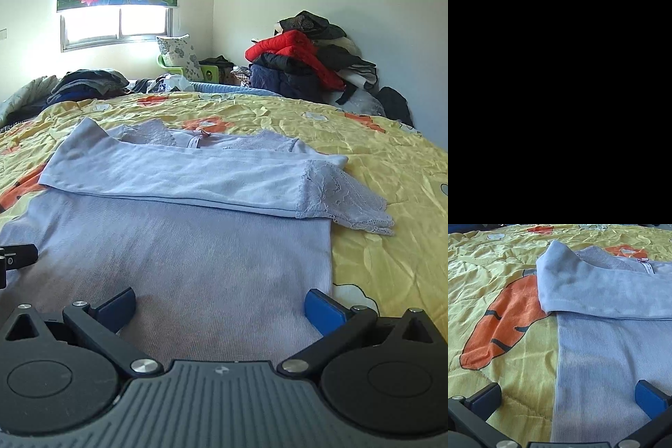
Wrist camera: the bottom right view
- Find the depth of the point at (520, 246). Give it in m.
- 0.460 m
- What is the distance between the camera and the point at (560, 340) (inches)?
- 7.3 in
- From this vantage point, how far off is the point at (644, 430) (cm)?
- 6.5 cm
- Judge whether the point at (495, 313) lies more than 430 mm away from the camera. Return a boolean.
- false
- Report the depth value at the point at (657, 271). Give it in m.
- 0.316 m
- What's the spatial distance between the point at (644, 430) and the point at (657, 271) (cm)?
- 31.9 cm
